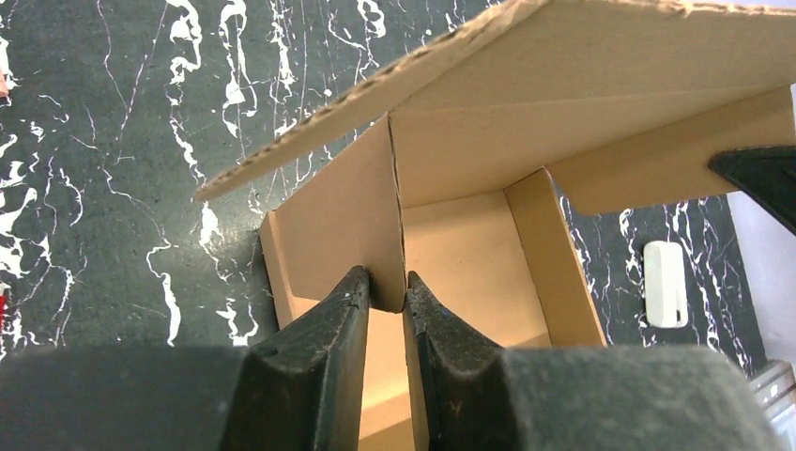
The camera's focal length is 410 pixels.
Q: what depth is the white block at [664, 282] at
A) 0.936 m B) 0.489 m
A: B) 0.489 m
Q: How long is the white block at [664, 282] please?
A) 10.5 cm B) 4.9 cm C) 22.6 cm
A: A) 10.5 cm
